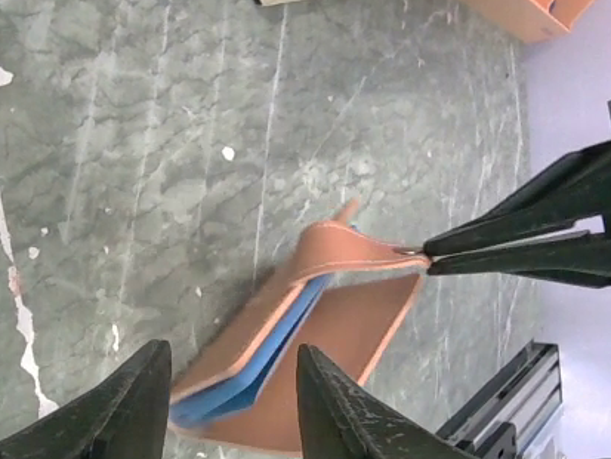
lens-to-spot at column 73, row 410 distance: 9cm.
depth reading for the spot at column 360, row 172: 38cm.
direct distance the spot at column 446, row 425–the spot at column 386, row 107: 25cm.
